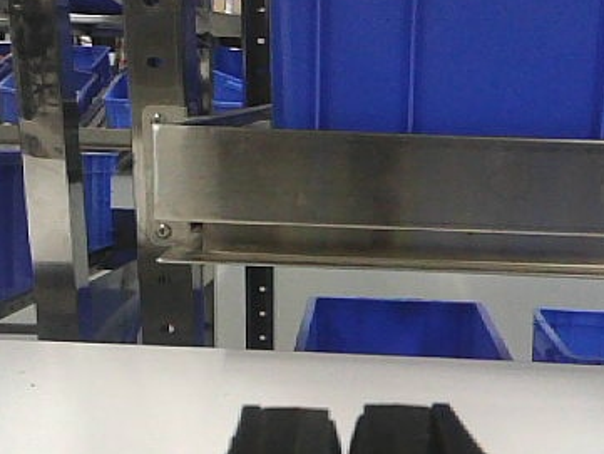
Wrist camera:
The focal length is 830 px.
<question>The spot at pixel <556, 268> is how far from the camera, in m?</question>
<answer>0.606 metres</answer>
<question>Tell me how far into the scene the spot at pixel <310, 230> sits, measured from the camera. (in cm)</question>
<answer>61.0 centimetres</answer>
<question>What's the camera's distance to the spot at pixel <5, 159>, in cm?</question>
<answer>92.5 centimetres</answer>
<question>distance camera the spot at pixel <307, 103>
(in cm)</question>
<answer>59.1 centimetres</answer>
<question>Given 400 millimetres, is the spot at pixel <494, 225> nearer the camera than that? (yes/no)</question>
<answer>no</answer>
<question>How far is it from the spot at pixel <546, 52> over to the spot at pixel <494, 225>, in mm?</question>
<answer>125 millimetres</answer>
